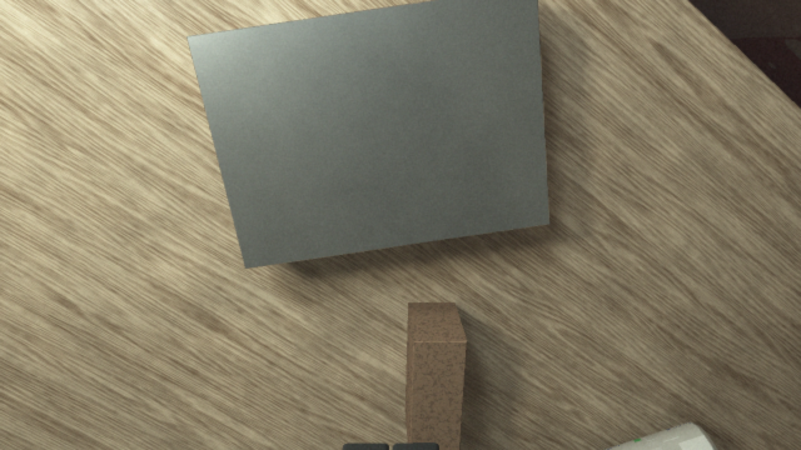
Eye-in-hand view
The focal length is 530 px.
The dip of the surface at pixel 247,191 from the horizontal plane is 0 deg.
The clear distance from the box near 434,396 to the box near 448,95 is 0.081 metres.
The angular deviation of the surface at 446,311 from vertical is 0 deg.
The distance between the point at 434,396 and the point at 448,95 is 0.256 metres.
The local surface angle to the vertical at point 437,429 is 90 deg.
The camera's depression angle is 72 deg.
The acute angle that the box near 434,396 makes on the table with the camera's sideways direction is 89 deg.
